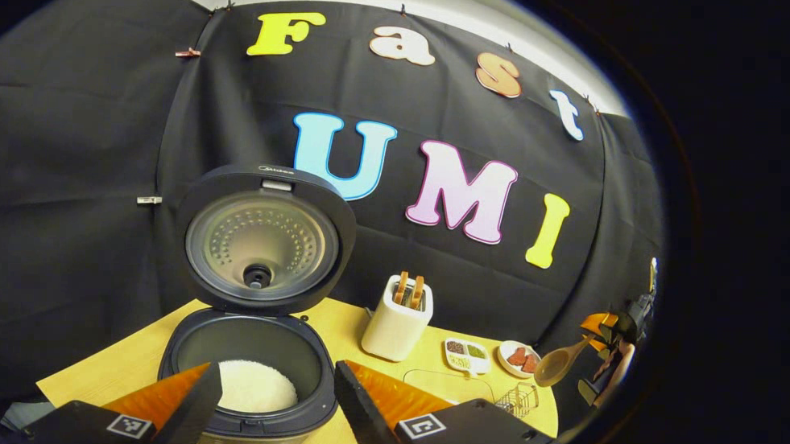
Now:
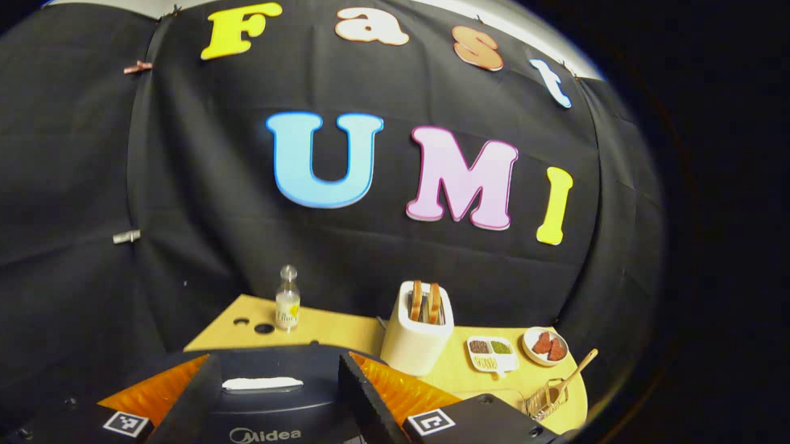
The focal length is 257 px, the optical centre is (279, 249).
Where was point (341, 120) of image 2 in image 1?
[360, 125]
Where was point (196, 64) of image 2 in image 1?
[240, 58]
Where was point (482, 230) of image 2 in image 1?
[474, 241]
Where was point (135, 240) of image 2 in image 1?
[157, 204]
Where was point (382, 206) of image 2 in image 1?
[384, 206]
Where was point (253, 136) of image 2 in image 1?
[280, 128]
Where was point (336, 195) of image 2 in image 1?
[344, 190]
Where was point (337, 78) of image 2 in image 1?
[363, 88]
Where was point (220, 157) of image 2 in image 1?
[248, 143]
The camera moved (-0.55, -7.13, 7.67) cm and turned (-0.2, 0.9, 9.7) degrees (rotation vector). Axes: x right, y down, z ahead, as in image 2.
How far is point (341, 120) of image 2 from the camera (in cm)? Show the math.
Same point in image 1: (360, 125)
Lens distortion: too large to triangulate
Depth: about 61.5 cm
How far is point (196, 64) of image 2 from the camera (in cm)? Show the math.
Same point in image 1: (240, 58)
Lens distortion: too large to triangulate
Depth: about 65.8 cm
